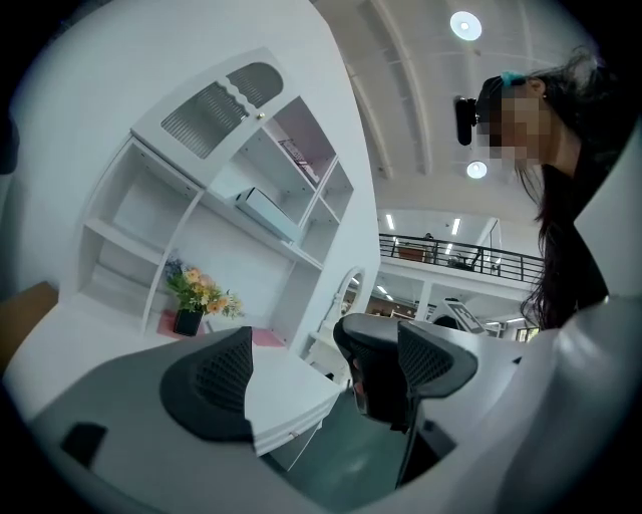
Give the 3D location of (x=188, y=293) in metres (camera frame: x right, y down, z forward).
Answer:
(-0.455, 0.132, 0.406)

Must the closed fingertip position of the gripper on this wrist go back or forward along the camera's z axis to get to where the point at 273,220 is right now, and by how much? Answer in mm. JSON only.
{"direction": "forward", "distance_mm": 401}

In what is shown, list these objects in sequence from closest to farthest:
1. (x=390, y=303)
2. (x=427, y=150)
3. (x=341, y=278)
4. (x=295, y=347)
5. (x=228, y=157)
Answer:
1. (x=228, y=157)
2. (x=295, y=347)
3. (x=341, y=278)
4. (x=427, y=150)
5. (x=390, y=303)

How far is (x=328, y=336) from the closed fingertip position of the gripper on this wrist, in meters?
1.423

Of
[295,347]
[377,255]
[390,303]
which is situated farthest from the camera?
[390,303]

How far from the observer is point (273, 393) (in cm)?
41.5

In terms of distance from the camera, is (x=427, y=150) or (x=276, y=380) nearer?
(x=276, y=380)

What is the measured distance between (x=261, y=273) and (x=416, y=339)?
0.904m

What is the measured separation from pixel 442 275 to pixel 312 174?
4122 millimetres

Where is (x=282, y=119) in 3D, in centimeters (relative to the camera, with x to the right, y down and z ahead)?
(-23.4, -78.8, 69.7)

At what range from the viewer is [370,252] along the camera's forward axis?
7.164ft

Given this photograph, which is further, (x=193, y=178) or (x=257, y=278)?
(x=257, y=278)

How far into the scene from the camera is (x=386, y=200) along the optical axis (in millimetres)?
5354

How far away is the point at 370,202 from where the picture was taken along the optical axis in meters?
1.976

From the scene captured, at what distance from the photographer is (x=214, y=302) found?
16.29 inches

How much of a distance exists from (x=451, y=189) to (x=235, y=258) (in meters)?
6.299

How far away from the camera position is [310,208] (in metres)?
0.755

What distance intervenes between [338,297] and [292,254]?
91.9 centimetres

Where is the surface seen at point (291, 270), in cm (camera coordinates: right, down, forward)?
(-21.7, 11.1, 104.1)

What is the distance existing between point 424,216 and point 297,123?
5.756 meters

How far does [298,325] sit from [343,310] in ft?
3.496

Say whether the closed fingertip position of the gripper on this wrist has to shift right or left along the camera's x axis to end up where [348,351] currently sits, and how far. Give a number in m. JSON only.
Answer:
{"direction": "right", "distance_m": 0.023}

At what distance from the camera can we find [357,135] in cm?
150.7

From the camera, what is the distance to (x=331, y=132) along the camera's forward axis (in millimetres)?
1135

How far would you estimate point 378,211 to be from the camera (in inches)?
223.31

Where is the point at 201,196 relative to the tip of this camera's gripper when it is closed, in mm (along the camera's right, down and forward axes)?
(-384, -235, 270)

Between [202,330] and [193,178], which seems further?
[202,330]
